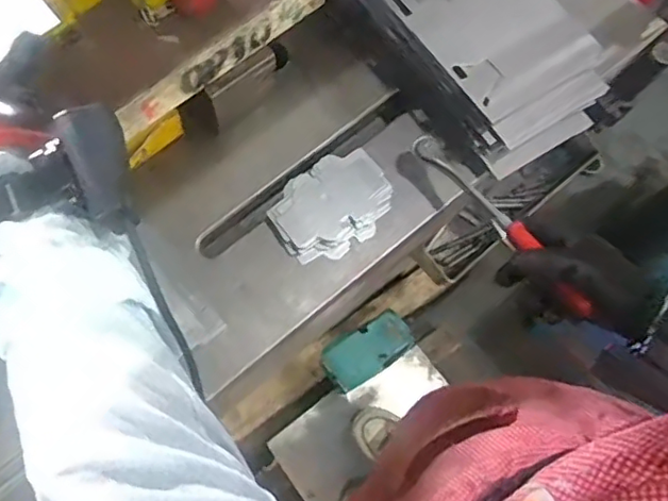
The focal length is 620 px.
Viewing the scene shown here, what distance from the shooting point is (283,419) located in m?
1.384

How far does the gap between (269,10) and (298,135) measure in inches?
5.79

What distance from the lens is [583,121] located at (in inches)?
24.81

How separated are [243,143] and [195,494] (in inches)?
16.64

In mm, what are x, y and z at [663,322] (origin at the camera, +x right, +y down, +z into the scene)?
(243, 53, 479)

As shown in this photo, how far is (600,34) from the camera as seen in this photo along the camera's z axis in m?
0.723

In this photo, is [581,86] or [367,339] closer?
[581,86]

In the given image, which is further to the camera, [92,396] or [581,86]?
[581,86]

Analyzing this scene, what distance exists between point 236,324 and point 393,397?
88.5 cm

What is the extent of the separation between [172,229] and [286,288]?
0.126 m

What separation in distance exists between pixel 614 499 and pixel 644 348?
24.8 cm

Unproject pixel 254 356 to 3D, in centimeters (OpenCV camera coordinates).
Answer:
(-7.3, 9.6, 56.9)

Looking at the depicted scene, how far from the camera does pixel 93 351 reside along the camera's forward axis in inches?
11.62

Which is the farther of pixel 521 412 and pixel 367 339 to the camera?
pixel 367 339

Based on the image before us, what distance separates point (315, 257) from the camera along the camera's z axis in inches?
23.66

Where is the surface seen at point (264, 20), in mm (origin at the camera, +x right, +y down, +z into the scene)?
(-62, -203, 534)

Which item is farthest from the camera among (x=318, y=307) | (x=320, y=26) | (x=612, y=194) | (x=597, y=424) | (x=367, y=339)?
(x=612, y=194)

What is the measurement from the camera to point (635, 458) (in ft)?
0.920

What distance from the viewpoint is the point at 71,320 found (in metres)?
0.300

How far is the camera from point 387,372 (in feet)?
4.636

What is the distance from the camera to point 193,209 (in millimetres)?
618

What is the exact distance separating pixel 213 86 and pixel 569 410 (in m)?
0.419

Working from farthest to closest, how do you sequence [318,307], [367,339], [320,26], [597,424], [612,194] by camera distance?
[612,194] → [367,339] → [320,26] → [318,307] → [597,424]
